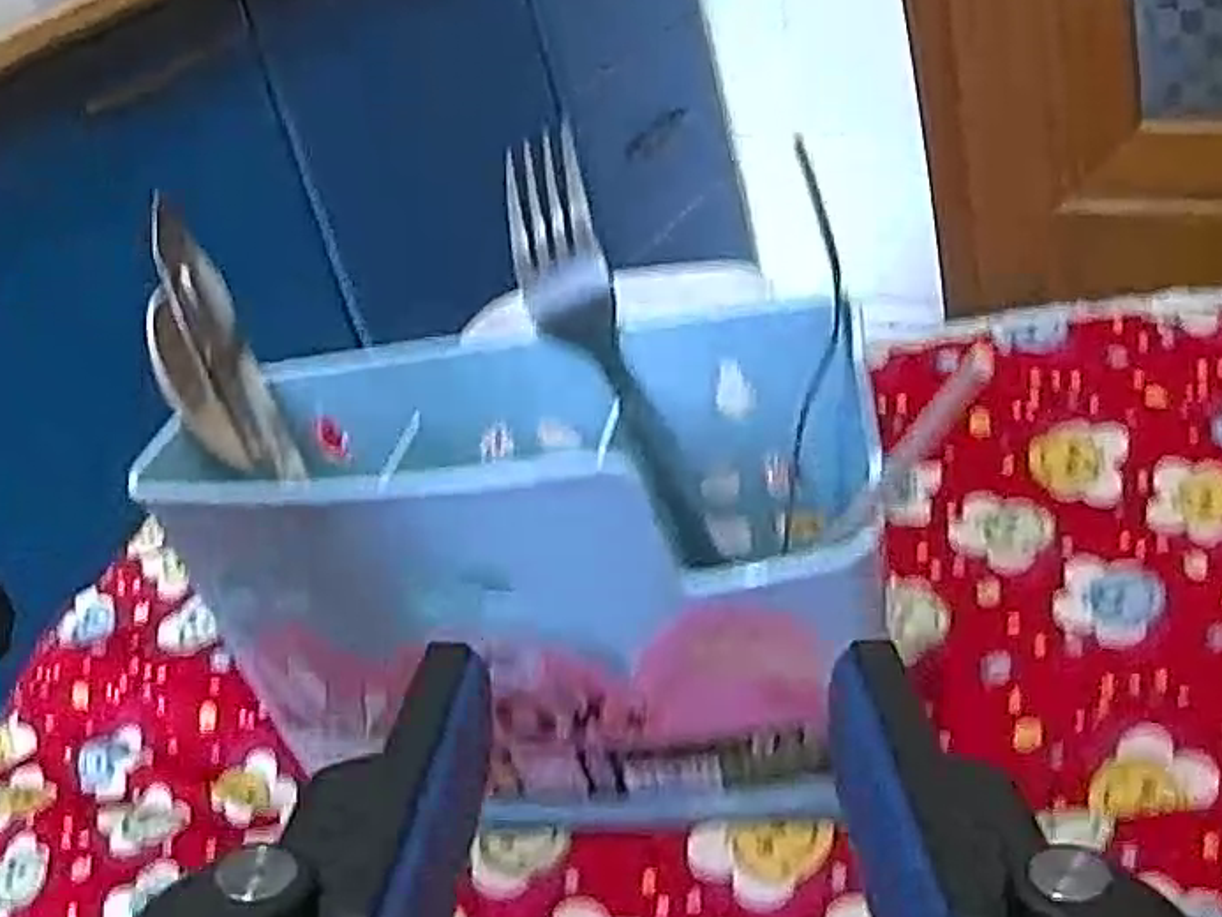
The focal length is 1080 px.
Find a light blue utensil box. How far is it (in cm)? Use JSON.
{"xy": [478, 506], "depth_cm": 23.5}
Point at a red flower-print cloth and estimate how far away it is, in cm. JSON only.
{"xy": [1175, 593], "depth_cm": 32.7}
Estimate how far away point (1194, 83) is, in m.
1.200
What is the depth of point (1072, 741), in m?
0.289
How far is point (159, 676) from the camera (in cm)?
40.4
